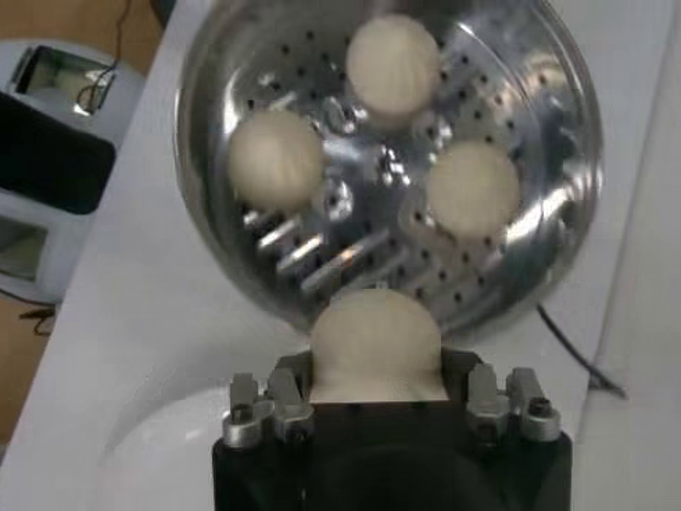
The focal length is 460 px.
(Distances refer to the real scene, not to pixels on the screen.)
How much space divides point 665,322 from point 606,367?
0.091 metres

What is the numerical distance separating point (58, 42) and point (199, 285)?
918mm

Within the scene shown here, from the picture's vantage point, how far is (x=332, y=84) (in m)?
0.366

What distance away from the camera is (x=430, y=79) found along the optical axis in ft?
1.103

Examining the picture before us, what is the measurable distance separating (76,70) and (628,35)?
1151 mm

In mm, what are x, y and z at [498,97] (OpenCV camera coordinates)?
(126, -125, 358)

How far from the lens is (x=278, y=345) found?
50.3cm

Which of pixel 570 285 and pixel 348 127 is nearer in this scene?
pixel 348 127

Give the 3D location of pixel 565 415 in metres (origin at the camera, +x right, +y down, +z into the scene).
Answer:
(0.255, 0.182, 0.502)

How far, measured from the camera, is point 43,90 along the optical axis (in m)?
1.128

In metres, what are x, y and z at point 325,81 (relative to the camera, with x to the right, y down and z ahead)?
(-0.011, -0.137, 0.366)

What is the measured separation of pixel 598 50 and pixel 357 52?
38.9 centimetres

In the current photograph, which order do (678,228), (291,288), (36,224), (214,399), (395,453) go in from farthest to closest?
(36,224), (678,228), (214,399), (291,288), (395,453)

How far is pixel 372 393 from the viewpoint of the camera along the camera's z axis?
22.2 centimetres

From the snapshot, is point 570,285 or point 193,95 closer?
point 193,95

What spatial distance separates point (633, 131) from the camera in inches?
21.19

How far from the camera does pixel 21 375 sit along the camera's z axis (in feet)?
3.925

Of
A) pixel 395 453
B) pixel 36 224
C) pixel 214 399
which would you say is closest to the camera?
pixel 395 453

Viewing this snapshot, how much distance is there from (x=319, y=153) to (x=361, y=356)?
0.565 feet

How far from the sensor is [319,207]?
1.180 ft

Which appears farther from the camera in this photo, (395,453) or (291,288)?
(291,288)

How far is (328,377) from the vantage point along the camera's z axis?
8.89 inches

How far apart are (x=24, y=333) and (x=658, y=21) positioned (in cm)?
144.1
